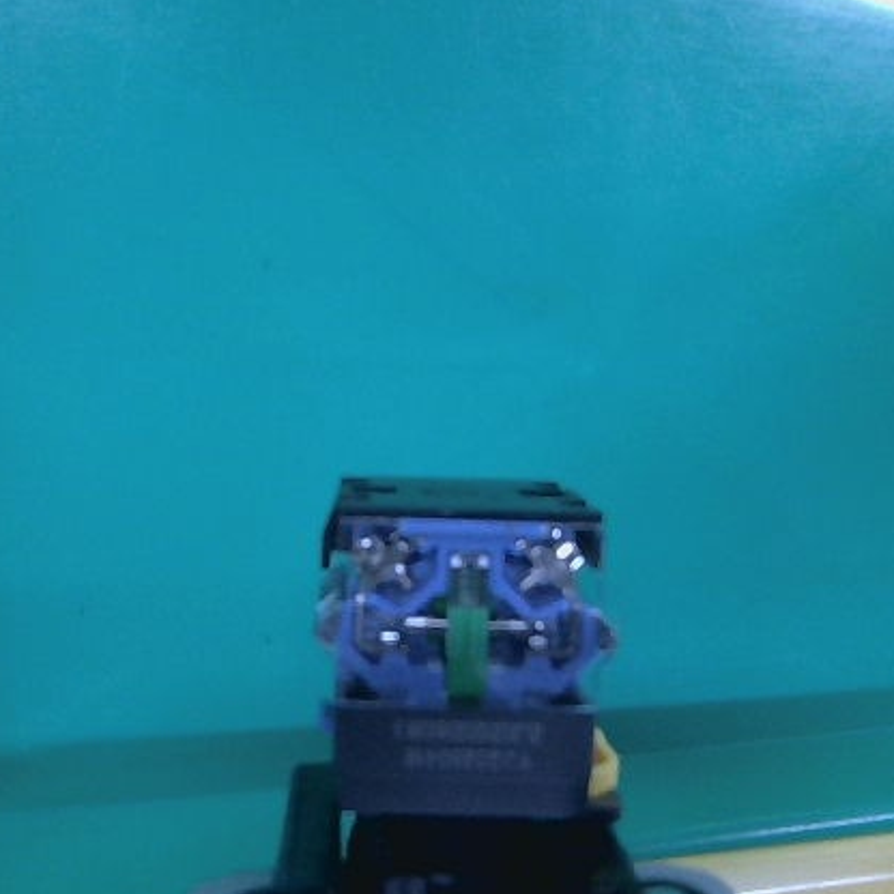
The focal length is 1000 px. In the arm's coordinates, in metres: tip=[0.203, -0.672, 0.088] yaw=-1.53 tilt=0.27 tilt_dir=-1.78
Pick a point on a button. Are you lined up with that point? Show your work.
Button: at (463, 645)
Going straight down, the gripper lands at: (436, 824)
Offset right in the image ≈ -0.005 m (as if seen from straight overhead; perspective puts the point's pixel right of the landing spot)
Offset up in the image ≈ 0.039 m
Image right, in the arm's axes = (cos(yaw), sin(yaw)) = (cos(-1.53), sin(-1.53)) = (0.041, -0.999)
Image up, in the arm's axes = (-sin(yaw), cos(yaw)) = (0.999, 0.041)
Move = offset right * image right + offset up * image up = -0.005 * (0.041, -0.999) + 0.039 * (0.999, 0.041) = (0.039, 0.007) m
New position = tip + move = (0.203, -0.672) + (0.039, 0.007) = (0.242, -0.665) m
Distance to move = sqrt(0.039^2 + 0.007^2) = 0.040 m
Lined up (within 0.02 m)? 0.040 >= 0.02, so no
